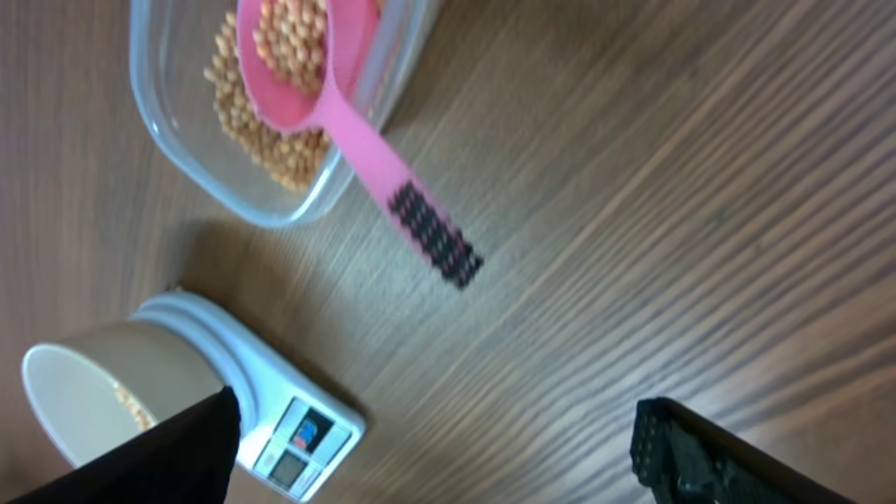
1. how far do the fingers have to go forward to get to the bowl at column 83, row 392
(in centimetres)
21.9
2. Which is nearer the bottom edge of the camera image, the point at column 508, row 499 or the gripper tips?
the point at column 508, row 499
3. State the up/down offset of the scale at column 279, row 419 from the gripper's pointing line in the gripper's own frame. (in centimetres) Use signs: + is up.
-21.1
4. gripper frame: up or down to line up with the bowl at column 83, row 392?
down
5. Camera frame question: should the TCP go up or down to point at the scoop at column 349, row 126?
up
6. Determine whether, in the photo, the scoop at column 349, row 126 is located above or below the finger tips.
above
